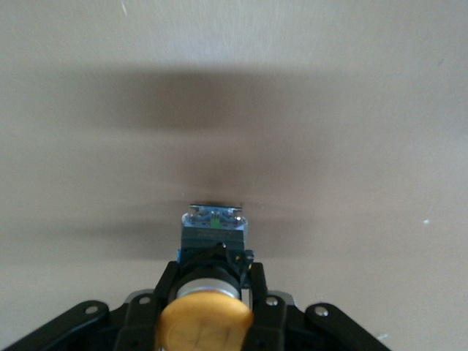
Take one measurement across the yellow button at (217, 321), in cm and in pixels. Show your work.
Physical size: about 3.5 cm
Endpoints: (159, 321), (251, 321)
Size in the image = 251 - 159 = 92 px
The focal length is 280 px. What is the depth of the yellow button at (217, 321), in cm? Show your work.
Depth = focal length * physical size / size in the image = 280 * 3.5 / 92 = 10.7 cm
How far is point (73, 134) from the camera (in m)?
0.161
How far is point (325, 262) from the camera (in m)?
0.206
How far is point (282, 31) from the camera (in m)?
0.148
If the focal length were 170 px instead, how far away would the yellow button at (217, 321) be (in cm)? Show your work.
Depth = focal length * physical size / size in the image = 170 * 3.5 / 92 = 6.5 cm
